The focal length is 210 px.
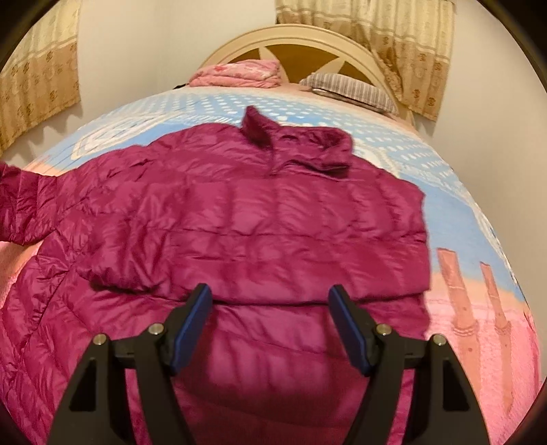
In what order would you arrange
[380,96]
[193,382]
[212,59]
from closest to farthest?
1. [193,382]
2. [380,96]
3. [212,59]

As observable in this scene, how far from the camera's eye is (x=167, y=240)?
165 mm

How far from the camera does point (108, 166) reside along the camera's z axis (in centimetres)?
23.7

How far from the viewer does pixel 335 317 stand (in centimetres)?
10.1

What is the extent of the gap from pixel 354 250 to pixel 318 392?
11.9cm

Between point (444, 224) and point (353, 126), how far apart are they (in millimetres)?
454

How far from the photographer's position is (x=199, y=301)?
9.5cm

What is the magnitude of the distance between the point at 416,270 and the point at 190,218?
213 mm

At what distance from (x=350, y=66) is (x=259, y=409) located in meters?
1.713

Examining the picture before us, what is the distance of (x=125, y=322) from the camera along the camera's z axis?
0.108 meters

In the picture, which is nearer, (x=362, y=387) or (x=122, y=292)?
(x=362, y=387)

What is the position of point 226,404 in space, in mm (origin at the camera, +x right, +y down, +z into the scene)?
(-24, 97, 88)

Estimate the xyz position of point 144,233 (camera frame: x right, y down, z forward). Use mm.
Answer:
(-109, 0, 162)

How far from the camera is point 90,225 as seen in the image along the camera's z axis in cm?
15.7

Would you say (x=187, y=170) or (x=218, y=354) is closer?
(x=218, y=354)

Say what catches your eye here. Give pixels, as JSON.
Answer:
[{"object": "bed", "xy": [462, 192]}]

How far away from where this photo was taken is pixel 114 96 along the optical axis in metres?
1.148

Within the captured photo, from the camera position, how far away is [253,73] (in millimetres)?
990
